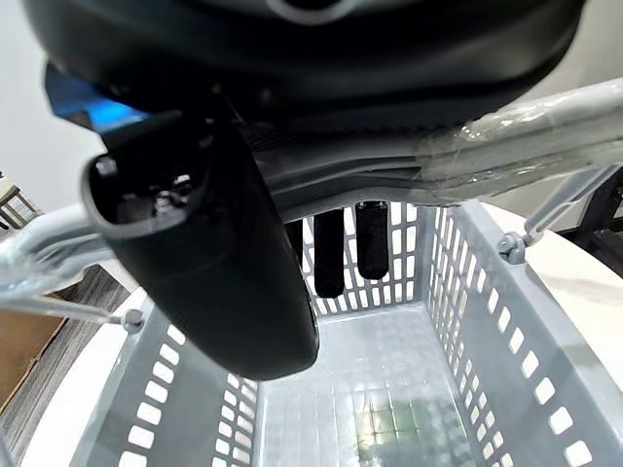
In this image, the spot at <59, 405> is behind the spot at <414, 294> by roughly 59 millimeters.
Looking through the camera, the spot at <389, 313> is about 398 millimeters away.
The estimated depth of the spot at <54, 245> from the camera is 74 millimeters.
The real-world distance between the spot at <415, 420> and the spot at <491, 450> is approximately 72 millimeters.
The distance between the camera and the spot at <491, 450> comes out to 243 millimeters.
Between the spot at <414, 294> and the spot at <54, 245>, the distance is 371 millimeters.
